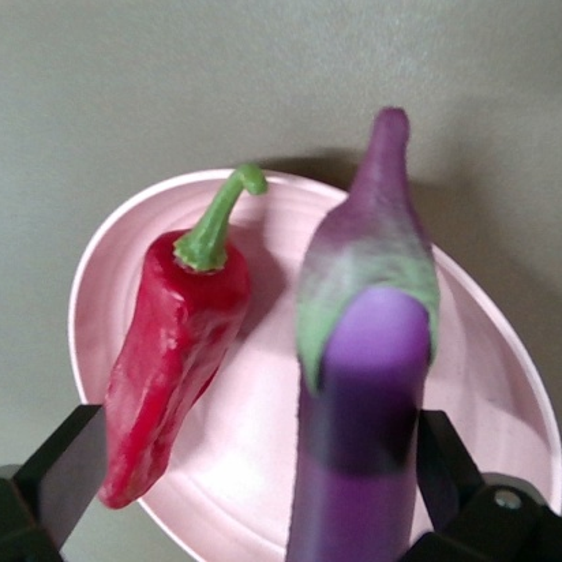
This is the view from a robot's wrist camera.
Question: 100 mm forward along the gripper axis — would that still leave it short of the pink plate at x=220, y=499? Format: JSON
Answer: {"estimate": false}

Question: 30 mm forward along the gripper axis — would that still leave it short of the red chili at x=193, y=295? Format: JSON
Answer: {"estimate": false}

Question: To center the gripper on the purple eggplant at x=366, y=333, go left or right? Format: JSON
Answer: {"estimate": "right"}

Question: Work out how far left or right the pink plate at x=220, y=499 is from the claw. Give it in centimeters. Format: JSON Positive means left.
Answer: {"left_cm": 2.6}

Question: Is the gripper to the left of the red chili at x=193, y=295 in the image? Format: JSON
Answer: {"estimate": false}

